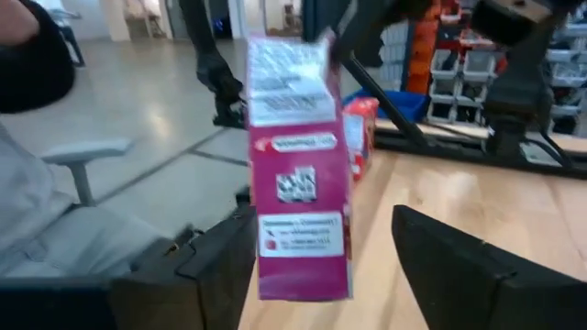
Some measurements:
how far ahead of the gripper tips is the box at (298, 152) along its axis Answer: 19 mm
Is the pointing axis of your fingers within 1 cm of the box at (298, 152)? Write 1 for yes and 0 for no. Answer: 0
